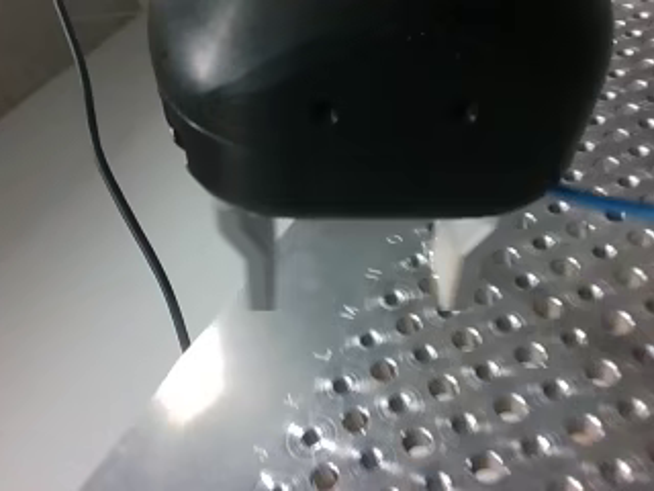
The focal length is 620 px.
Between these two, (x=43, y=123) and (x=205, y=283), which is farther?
(x=43, y=123)

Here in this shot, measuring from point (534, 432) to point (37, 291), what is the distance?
1.421 m

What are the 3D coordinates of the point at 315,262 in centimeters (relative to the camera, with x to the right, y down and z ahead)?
(-0.4, 0.7, 24.5)

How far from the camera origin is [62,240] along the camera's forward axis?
1532mm

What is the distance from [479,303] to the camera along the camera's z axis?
8.29 inches

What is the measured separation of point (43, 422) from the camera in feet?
3.580

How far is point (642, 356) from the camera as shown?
0.181m

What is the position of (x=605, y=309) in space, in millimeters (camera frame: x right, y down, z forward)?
(87, 20, 197)

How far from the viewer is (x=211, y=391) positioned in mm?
209

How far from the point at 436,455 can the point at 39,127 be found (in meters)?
2.211

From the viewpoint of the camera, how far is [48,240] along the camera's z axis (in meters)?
1.549

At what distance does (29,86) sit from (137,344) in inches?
57.30

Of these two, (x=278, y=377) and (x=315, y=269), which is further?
(x=315, y=269)

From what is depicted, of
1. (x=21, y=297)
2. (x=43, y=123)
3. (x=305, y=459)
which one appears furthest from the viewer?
(x=43, y=123)

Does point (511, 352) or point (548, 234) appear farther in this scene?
point (548, 234)

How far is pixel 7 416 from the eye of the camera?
1.122 m

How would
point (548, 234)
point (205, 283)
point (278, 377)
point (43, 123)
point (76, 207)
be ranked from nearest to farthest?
point (278, 377), point (548, 234), point (205, 283), point (76, 207), point (43, 123)

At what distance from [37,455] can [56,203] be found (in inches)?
32.85

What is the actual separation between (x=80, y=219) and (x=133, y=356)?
57.1cm

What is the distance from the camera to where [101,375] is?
114.4 centimetres

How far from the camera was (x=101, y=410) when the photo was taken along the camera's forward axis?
1.078m

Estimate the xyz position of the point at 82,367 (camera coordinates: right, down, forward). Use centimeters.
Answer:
(-46.7, 23.3, 117.4)

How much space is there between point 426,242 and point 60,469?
3.186 feet
